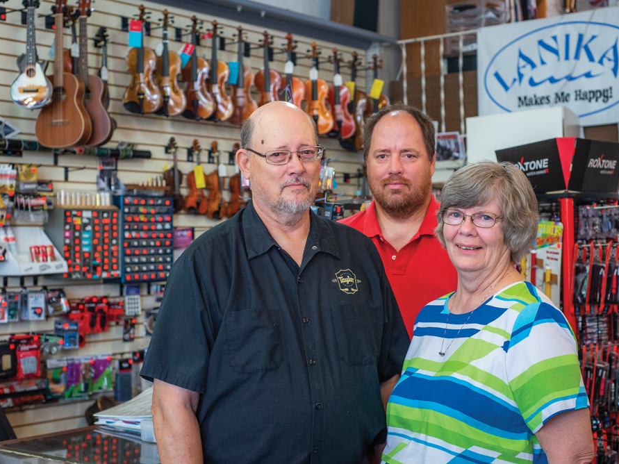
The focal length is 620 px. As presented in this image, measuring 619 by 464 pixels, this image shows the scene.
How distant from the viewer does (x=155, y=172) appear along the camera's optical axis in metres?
5.14

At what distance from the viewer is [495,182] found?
1.58 metres

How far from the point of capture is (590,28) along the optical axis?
5619mm

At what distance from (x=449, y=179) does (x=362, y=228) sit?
2.33 feet

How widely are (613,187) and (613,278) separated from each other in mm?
477

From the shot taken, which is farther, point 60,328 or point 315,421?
point 60,328

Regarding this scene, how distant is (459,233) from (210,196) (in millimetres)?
3955

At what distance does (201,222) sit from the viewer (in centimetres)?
542

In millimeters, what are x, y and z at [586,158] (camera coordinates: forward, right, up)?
(2910, 1291, 342)

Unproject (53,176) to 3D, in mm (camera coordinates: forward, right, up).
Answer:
(4573, -1910, 412)

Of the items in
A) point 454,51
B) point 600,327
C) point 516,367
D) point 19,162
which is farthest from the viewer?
point 454,51

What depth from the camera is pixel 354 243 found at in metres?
1.81

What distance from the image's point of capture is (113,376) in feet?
15.5

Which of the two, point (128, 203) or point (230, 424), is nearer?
point (230, 424)

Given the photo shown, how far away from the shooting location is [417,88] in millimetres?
6478

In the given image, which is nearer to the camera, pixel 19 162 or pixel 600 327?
pixel 600 327

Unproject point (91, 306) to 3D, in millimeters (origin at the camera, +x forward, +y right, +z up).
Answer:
(4578, -1626, -556)

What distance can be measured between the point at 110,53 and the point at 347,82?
7.61ft

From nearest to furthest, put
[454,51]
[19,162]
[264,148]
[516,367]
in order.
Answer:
[516,367] → [264,148] → [19,162] → [454,51]

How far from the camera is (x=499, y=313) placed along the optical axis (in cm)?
148

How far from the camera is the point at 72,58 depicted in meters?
4.42

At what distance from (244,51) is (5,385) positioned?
3.48 m

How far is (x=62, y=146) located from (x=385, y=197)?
9.67ft
